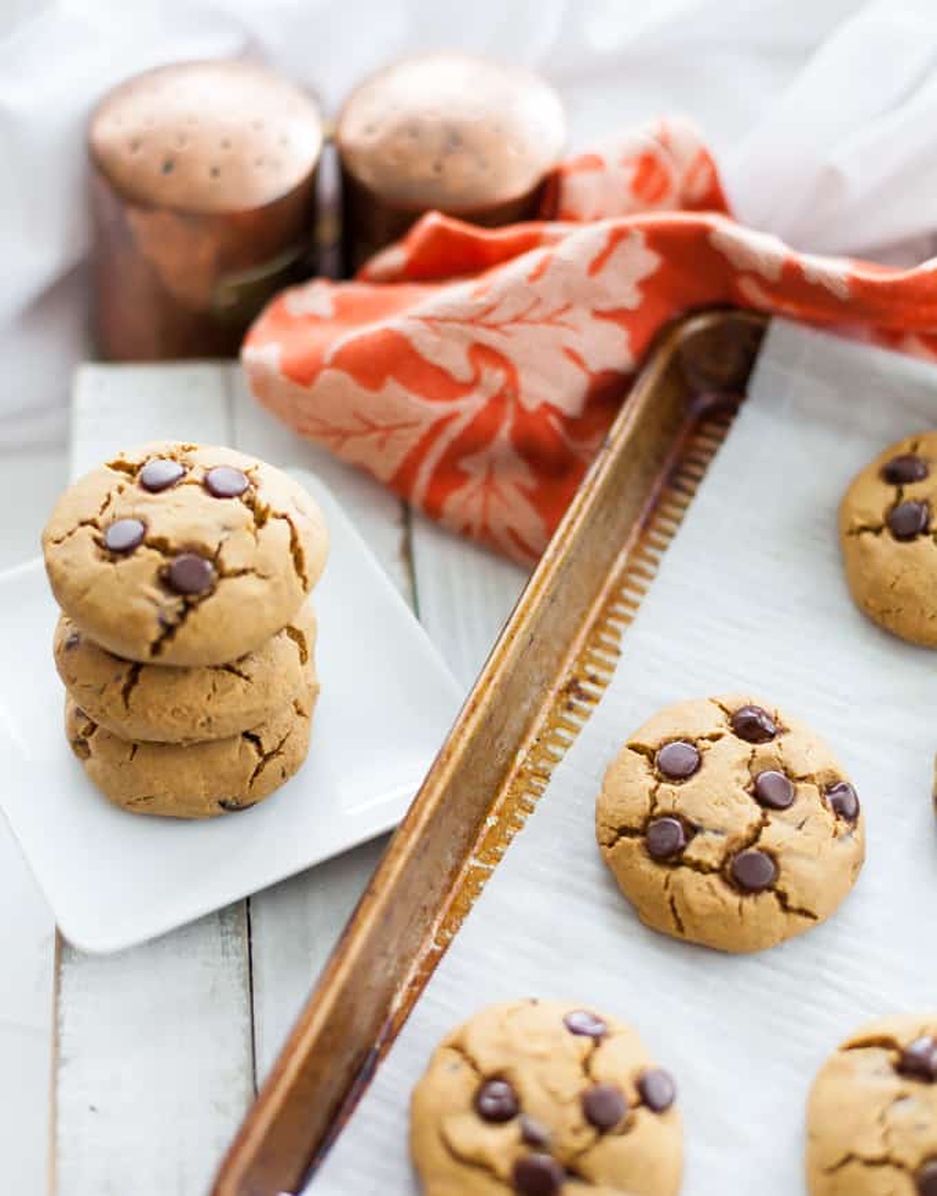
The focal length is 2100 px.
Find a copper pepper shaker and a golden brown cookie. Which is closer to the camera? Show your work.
Copper pepper shaker: at (199, 205), depth ≈ 57.7 cm
Golden brown cookie: at (183, 553), depth ≈ 45.9 cm
Compare the depths: 45.9 < 57.7
Closer: golden brown cookie
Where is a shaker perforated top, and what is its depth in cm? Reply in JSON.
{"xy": [207, 137], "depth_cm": 57.9}
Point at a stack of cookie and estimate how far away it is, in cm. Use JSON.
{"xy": [186, 627], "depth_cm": 45.6}
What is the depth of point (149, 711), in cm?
47.8
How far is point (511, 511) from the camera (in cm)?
58.0
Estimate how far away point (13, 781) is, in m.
0.505
